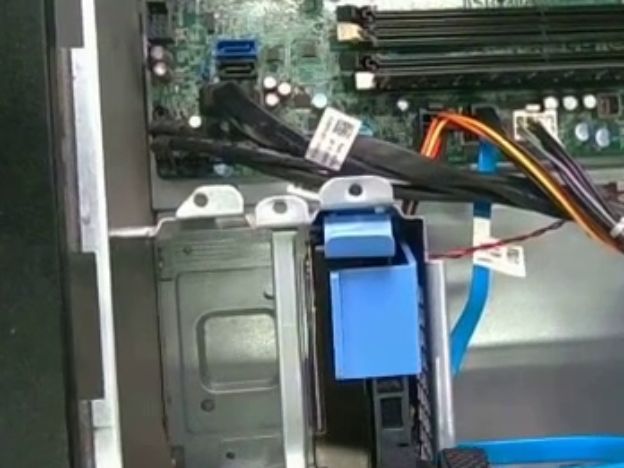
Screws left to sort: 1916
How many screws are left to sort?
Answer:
There are 1916 screws left to sort.
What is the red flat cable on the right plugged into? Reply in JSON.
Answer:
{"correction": "The flat cable on the right is blue, not red; it runs up to the circuit board."}
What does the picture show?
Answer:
It shows the inside of a computer case, with a green circuit board, bundled cables, metal brackets and a blue plastic part.
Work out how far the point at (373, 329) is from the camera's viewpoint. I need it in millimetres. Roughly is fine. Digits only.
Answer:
169
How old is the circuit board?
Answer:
Can't tell from the photo.
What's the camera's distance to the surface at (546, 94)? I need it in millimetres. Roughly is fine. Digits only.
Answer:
302
